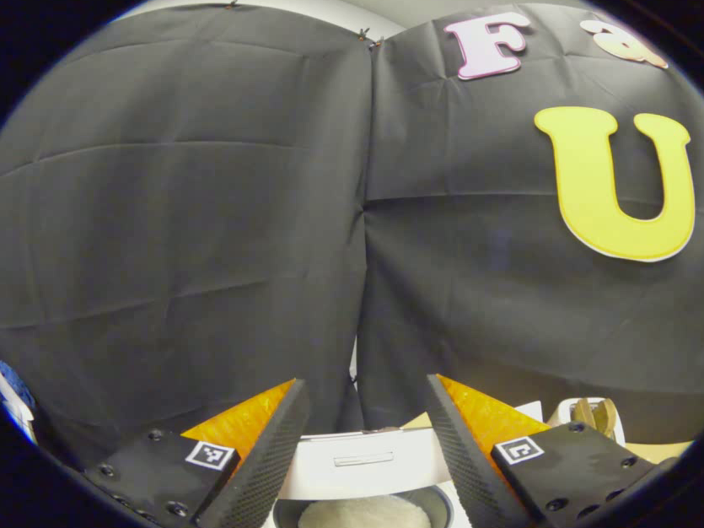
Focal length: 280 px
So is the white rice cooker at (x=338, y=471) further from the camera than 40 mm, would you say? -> yep
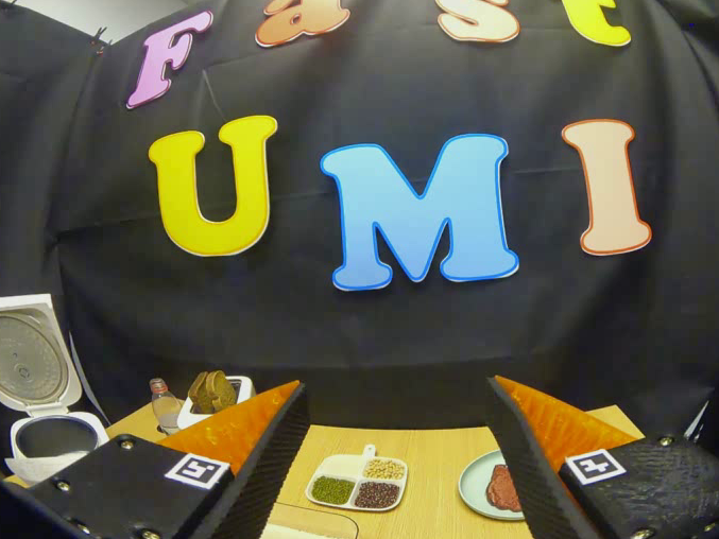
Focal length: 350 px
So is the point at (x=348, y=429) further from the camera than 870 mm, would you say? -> nope
